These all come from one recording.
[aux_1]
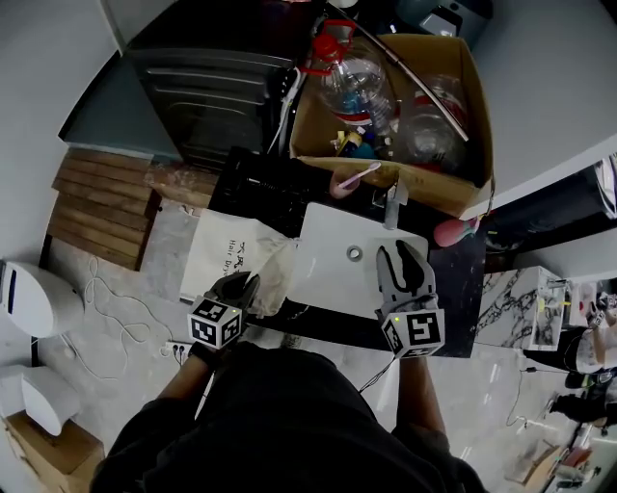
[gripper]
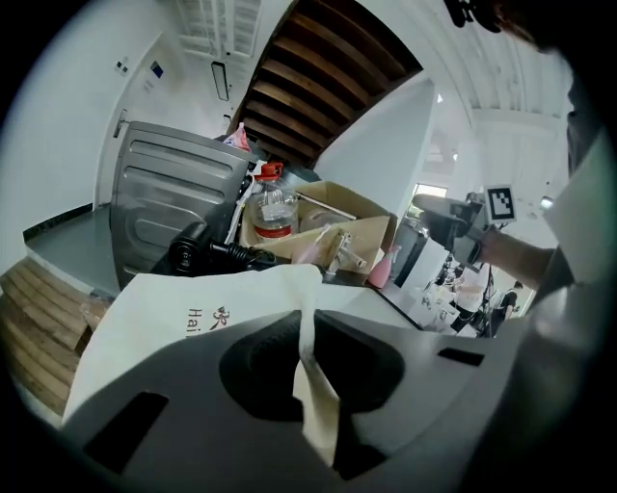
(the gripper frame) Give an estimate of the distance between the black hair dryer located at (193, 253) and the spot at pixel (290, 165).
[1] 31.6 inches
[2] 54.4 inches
[2]
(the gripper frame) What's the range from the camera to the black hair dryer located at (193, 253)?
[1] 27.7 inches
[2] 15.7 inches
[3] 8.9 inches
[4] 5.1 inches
[3]
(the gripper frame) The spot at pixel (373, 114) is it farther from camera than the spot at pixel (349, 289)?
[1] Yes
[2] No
[1]
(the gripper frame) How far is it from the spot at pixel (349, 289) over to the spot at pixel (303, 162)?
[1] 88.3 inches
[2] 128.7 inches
[1]
